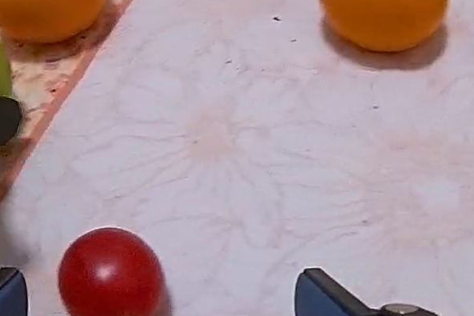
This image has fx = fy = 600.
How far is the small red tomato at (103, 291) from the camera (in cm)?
17.0
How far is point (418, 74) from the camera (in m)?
0.24
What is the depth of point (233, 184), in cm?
21.1
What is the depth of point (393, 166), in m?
0.20
